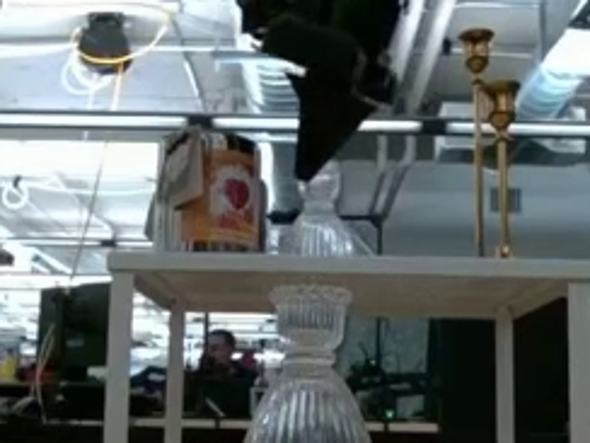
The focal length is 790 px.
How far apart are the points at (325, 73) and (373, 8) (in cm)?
8.7
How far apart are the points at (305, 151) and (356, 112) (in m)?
0.050
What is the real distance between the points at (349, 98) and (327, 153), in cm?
4.9
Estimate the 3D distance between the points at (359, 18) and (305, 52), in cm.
7.5
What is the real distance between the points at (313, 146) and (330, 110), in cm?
2.9
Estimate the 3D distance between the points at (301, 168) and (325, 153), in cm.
2.3
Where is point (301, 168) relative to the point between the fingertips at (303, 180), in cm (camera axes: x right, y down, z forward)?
-0.2, -0.8, -0.8
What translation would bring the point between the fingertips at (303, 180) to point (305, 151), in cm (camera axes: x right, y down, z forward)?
0.2, -1.9, -1.5
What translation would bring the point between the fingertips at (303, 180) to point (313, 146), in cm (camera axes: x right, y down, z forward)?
0.7, -2.1, -1.9
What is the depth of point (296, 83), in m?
0.549
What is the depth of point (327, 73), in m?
0.486
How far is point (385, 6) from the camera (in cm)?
53.9
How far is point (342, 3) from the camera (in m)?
0.539
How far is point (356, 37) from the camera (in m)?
0.542
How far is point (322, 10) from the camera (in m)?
0.550
